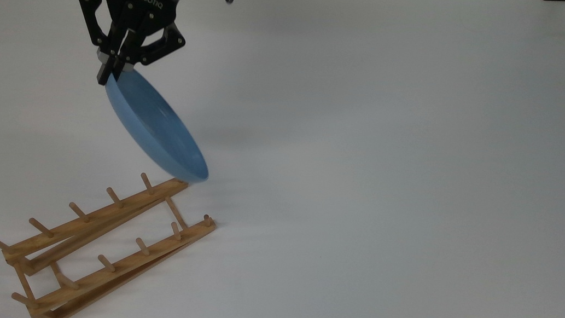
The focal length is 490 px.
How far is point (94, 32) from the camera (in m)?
0.540
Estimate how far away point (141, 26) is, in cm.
55.1
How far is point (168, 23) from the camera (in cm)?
56.6
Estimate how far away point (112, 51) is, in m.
0.557
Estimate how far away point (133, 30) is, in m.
0.556
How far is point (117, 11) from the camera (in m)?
0.539
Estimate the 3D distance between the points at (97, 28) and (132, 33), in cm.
4.7
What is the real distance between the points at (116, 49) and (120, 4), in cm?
5.1
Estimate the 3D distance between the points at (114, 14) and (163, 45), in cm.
6.5
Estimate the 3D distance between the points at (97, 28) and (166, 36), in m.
0.078
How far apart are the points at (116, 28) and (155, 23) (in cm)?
4.4
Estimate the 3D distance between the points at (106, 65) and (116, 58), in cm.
1.9
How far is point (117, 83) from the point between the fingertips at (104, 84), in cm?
1.6
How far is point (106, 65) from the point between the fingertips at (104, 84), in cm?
2.6
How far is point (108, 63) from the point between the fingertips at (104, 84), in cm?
3.1
